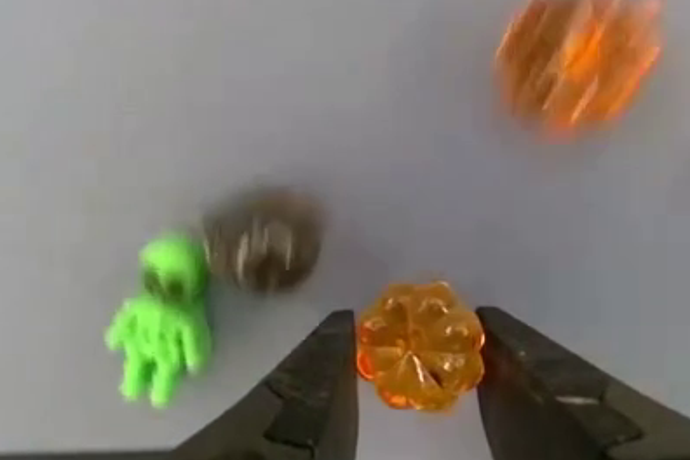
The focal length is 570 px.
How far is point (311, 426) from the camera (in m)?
0.064
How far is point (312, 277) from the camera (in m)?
0.116
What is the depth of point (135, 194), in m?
0.112
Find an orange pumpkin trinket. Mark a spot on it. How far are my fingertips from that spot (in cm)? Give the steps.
Where the fingertips would meet: at (412, 344), depth ≈ 10.9 cm
Orange pumpkin trinket: at (422, 345), depth ≈ 9.7 cm
Ahead = object depth - fingertip depth = 9.7 - 10.9 = -1.2 cm
Right of the fingertips ≈ 0.0 cm
Down from the fingertips ≈ -0.2 cm
Total distance = sqrt(ahead^2 + right^2 + down^2) = sqrt((-1.2)^2 + 0.0^2 + (-0.2)^2) = 1.2 cm
